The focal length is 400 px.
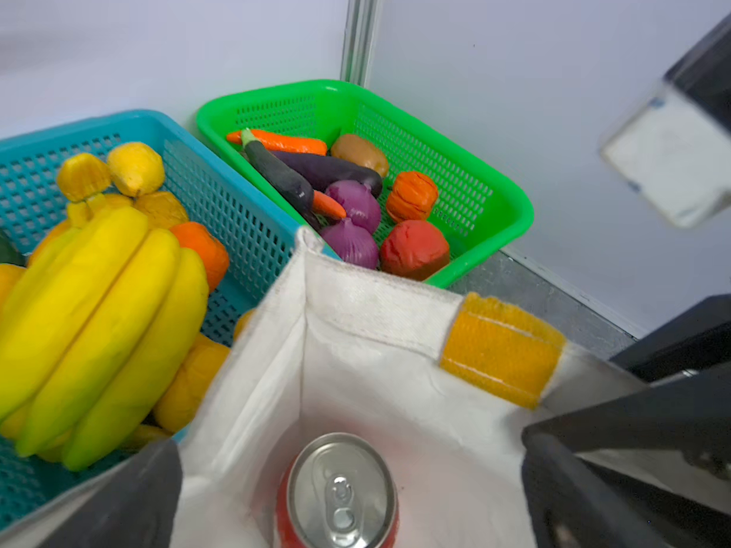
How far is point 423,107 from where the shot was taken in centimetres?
59.8

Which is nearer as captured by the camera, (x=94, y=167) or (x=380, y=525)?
(x=380, y=525)

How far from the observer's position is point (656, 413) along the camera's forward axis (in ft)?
0.404

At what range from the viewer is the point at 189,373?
27.9cm

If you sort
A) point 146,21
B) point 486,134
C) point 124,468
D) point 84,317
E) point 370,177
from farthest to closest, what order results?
point 486,134 > point 370,177 > point 146,21 > point 84,317 > point 124,468

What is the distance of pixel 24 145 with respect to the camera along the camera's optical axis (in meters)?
0.349

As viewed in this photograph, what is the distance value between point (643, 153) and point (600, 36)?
1.446ft

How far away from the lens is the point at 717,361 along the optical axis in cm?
13.9

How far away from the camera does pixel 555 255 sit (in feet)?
1.914

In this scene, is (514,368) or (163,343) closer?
(514,368)

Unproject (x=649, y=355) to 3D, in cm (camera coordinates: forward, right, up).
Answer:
(14.6, 9.8, -2.6)

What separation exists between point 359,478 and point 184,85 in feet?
1.476

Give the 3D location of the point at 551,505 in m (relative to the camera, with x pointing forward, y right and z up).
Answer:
(0.085, 0.036, -0.042)

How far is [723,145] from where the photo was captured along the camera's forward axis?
90 millimetres

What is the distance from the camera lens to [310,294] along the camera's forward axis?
0.165m

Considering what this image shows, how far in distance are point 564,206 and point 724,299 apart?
0.441 m

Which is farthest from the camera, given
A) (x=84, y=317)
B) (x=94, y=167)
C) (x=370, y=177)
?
(x=370, y=177)

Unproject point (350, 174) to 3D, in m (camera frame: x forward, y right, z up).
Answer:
(0.499, -0.019, 0.121)

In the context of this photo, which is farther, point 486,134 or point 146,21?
point 486,134

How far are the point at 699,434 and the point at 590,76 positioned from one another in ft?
1.497

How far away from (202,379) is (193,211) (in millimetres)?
206

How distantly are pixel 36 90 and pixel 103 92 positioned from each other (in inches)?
2.35

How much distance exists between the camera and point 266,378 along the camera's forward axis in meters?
0.163
